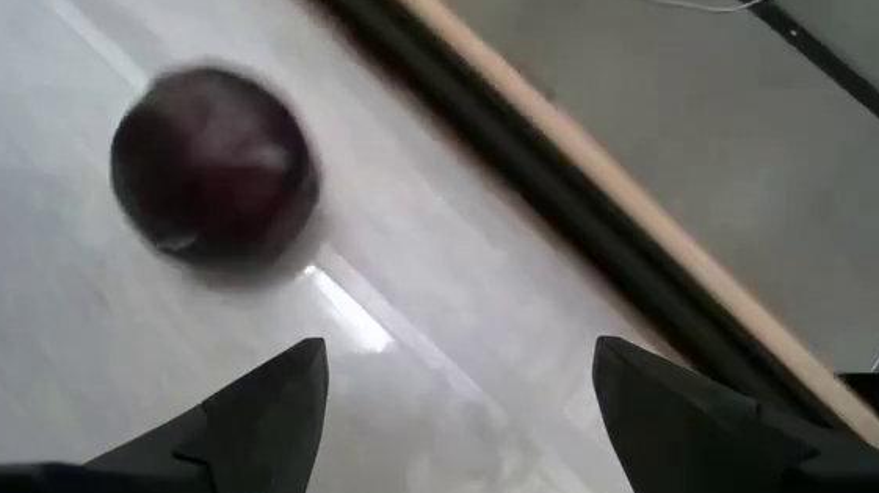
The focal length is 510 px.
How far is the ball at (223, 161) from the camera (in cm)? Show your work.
Real size ≈ 6.7 cm
Edge pixels: (150, 243), (279, 100)
Apparent size = √((279 − 150)² + (243 − 100)²) = 193 px
Distance = focal length × real size ÷ apparent size = 510 × 6.7 ÷ 193 = 17.7 cm
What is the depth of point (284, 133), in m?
0.174
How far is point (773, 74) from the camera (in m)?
1.386
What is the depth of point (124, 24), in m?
0.228
